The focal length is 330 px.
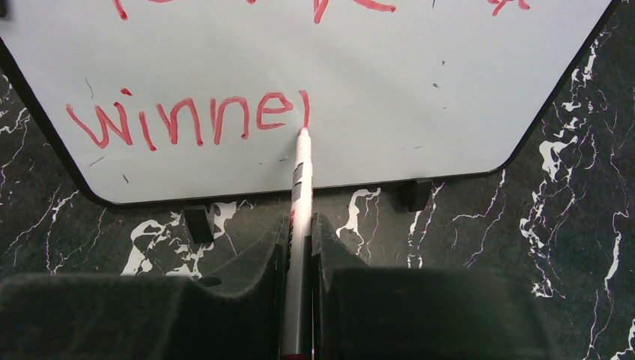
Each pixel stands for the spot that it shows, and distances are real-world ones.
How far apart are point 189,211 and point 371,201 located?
13.6 centimetres

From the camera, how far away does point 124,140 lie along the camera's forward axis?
17.3 cm

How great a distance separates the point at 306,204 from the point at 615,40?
1.384 feet

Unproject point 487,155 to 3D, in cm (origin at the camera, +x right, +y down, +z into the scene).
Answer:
(12.2, -2.0, 23.4)

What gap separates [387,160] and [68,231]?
219 millimetres

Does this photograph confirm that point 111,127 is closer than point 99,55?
No

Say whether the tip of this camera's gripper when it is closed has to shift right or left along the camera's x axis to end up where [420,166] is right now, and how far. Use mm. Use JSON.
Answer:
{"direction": "right", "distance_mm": 78}

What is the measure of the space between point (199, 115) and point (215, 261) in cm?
11.0

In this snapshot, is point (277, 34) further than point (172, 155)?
No

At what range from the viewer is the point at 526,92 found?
19.9 cm

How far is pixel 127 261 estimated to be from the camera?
0.220m

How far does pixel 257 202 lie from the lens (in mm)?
245

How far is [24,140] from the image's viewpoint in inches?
8.70

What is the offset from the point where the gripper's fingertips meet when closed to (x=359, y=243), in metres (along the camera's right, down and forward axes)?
(0.040, 0.029, 0.105)

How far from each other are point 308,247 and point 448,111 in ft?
0.418

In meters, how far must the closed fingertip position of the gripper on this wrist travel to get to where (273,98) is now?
0.067

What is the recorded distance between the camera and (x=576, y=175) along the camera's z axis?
12.11 inches

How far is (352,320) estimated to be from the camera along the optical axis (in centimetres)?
3.2

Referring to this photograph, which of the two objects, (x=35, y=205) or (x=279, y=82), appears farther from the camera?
(x=35, y=205)

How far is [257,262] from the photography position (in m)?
0.090

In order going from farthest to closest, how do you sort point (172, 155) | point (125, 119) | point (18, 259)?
point (18, 259) → point (172, 155) → point (125, 119)

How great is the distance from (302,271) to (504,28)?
16.0cm

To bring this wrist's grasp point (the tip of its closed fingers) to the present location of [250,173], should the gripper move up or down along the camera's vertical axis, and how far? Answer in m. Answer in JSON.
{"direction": "up", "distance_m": 0.024}

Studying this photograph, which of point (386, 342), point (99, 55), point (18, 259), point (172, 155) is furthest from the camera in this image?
point (18, 259)

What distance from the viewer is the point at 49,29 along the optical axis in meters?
0.130

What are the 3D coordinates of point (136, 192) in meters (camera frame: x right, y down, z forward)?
(-0.113, 0.006, 0.200)

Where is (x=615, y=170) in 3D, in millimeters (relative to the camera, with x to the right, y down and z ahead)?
(295, -13, 319)
